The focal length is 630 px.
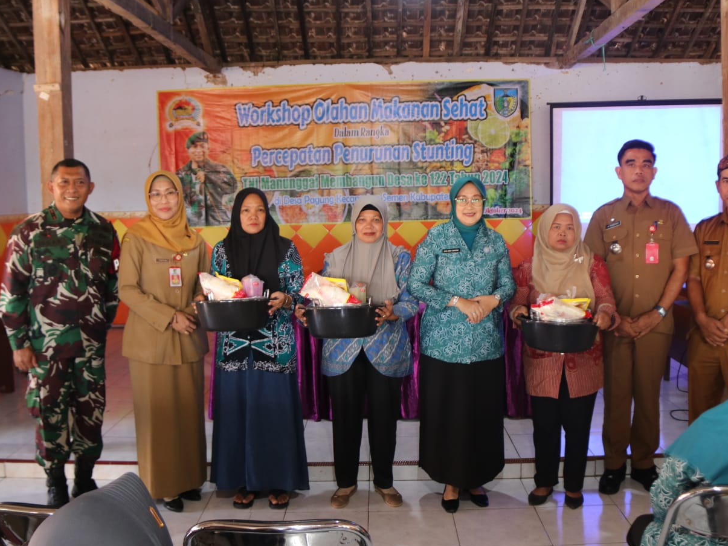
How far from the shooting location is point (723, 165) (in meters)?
2.91

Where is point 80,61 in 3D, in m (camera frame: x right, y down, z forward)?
(-2.98, -2.23, 6.66)

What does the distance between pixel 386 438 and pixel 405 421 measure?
1.01 meters

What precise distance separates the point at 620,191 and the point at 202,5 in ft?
14.6

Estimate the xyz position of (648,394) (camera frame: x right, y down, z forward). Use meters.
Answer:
(1.33, 0.57, 2.94)

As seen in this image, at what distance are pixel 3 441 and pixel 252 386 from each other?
1.86 metres

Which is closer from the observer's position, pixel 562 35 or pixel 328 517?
pixel 328 517

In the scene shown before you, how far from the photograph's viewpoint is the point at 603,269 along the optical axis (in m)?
2.77

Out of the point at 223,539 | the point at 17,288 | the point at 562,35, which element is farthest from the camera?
the point at 562,35

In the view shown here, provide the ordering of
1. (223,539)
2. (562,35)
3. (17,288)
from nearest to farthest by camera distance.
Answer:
(223,539) → (17,288) → (562,35)

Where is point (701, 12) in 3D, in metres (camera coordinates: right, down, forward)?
(3.25, -2.51, 5.99)

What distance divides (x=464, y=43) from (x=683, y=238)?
4.17 meters

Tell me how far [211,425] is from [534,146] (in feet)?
14.3

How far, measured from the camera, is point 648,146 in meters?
2.90

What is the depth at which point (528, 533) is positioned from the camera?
2673 millimetres

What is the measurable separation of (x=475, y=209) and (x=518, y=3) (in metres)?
4.20

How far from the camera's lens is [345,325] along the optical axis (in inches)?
94.3

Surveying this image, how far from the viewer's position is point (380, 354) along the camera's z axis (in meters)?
2.76

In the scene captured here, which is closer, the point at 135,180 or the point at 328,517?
the point at 328,517

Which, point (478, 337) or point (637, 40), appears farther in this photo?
point (637, 40)

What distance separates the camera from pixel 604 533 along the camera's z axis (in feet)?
8.71

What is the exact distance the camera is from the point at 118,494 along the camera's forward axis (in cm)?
110

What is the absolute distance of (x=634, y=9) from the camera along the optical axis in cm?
456
